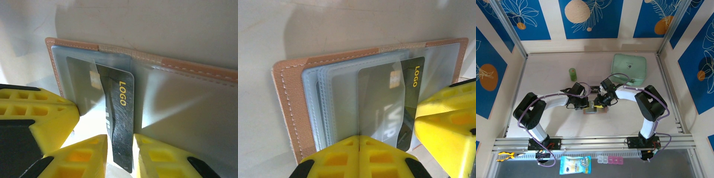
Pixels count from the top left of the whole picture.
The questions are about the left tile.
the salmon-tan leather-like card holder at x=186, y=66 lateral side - Right
